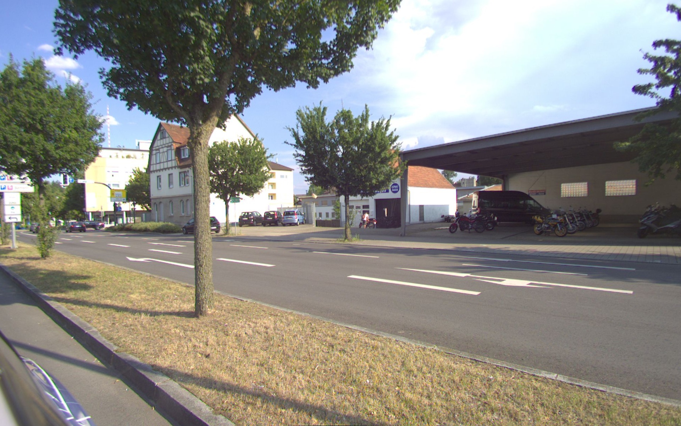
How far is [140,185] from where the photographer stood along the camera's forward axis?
48735 millimetres

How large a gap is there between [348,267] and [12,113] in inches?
411

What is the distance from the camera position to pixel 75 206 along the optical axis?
254ft

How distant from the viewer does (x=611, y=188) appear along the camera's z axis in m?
29.8

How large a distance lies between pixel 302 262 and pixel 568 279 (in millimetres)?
7028

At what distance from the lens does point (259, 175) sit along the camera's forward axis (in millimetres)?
26167

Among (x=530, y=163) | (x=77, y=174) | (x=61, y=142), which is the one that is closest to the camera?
(x=61, y=142)

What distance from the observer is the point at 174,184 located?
3886 centimetres

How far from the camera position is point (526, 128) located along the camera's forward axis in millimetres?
16241

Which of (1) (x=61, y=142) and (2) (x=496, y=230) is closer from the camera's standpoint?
(1) (x=61, y=142)

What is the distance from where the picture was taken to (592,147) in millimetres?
21278

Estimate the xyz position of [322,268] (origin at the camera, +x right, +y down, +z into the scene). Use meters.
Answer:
(-0.35, 1.53, 9.84)

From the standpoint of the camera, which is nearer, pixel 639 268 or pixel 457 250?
pixel 639 268

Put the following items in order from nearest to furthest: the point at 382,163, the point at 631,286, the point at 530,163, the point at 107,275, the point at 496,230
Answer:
1. the point at 631,286
2. the point at 107,275
3. the point at 382,163
4. the point at 496,230
5. the point at 530,163

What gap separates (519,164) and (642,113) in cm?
1675

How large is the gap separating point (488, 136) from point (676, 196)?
20.9 meters

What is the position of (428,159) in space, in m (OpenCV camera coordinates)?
(6.14, -3.30, 23.18)

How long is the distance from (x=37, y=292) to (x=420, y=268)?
27.4 ft

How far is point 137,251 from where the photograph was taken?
1644cm

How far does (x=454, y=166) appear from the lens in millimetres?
26289

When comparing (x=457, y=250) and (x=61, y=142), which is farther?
(x=457, y=250)

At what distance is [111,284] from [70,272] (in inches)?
115

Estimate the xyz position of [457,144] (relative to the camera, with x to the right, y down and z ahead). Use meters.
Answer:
(6.42, -3.43, 18.61)
